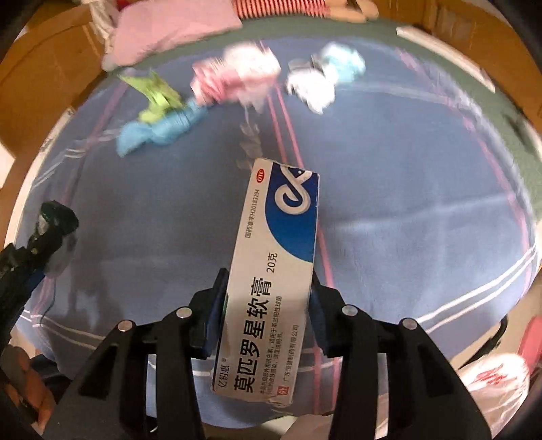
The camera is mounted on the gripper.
The difference in camera distance, the spot at pixel column 227, row 157 minus the spot at pixel column 203, row 255, is 0.042 m.
The difference in camera distance, the spot at pixel column 246, row 137 minus the spot at pixel column 399, row 284, is 0.079 m.
The z-distance from the camera to the spot at pixel column 368, row 184 is 0.170 m.
The Euclidean distance from the spot at pixel column 346, row 166 to the spot at pixel column 246, row 137 measures 0.107 m.
The camera is separated from the spot at pixel column 346, row 166 by 0.181 m.
The spot at pixel column 337, row 168 has a depth from the camera of 0.181 m.
